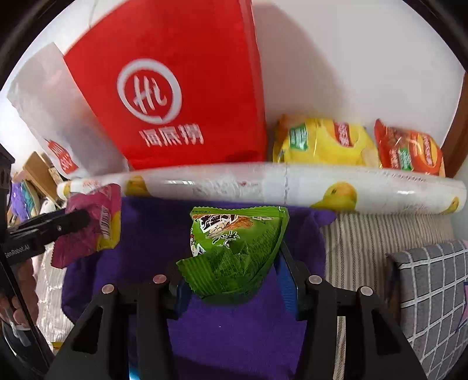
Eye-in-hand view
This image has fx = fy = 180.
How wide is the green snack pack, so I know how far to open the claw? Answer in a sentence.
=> The green snack pack has a width of 0.048 m.
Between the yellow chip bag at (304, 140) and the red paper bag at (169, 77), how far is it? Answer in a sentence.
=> The yellow chip bag at (304, 140) lies at a distance from the red paper bag at (169, 77) of about 0.181 m.
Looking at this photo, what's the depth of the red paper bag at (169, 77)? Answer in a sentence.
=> The camera sees the red paper bag at (169, 77) at a depth of 0.135 m.
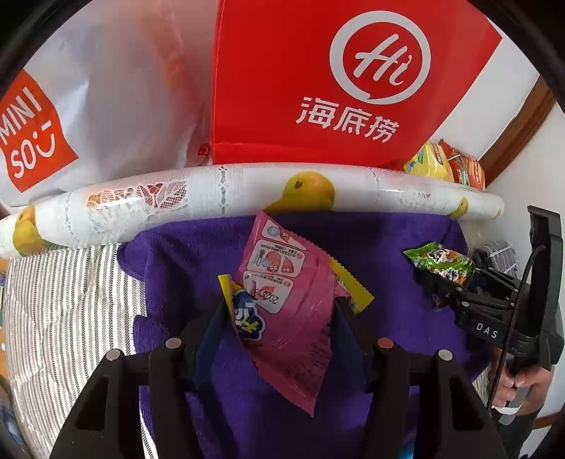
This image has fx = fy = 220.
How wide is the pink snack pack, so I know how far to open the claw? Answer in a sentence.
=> The pink snack pack has a width of 0.051 m.
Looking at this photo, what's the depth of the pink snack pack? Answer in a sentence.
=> The camera sees the pink snack pack at a depth of 0.101 m.
